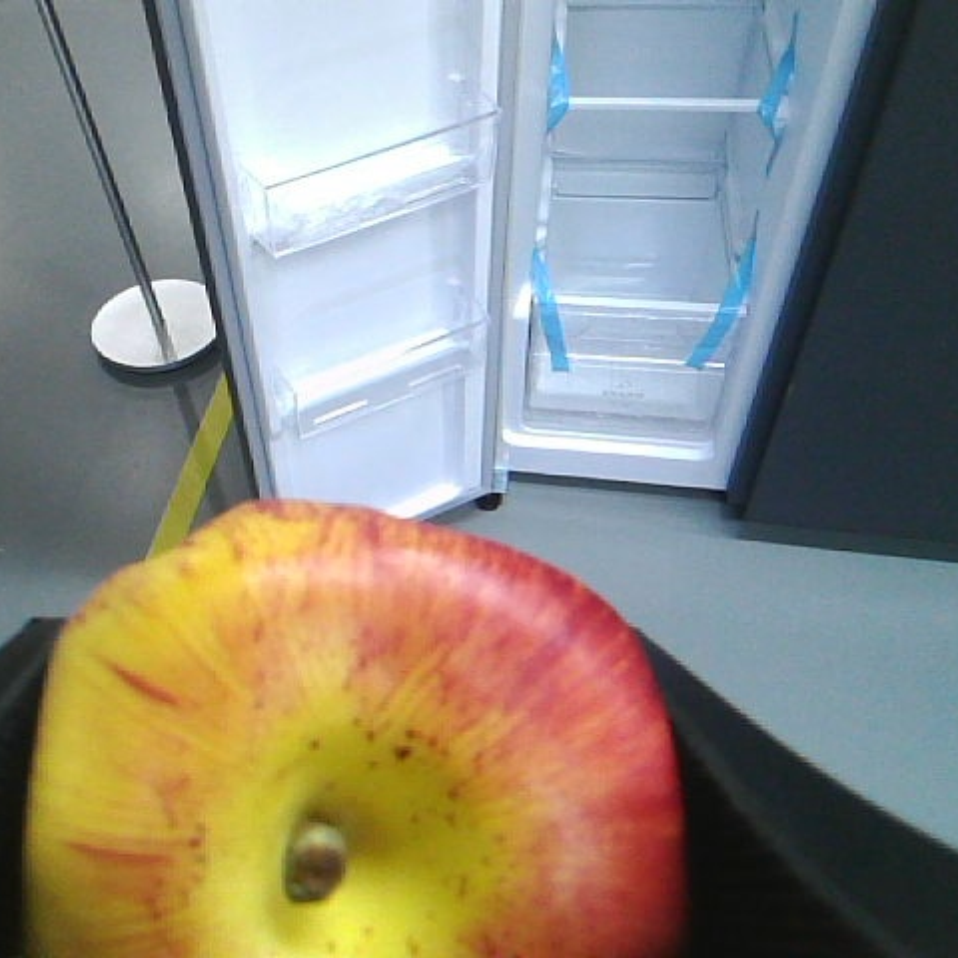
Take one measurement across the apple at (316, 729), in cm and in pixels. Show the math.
Physical span ≈ 5.7 cm
Opposite edges: (38, 729), (669, 729)
Span in pixels = 669 − 38 = 631 px
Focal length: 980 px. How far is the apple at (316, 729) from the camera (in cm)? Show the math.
Depth = focal length × physical span / span in pixels = 980 × 5.7 / 631 = 8.9 cm
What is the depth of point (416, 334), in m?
1.265
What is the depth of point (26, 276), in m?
2.220
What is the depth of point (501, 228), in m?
1.204
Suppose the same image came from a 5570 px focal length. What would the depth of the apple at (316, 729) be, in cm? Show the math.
Depth = focal length × physical span / span in pixels = 5570 × 5.7 / 631 = 50.3 cm
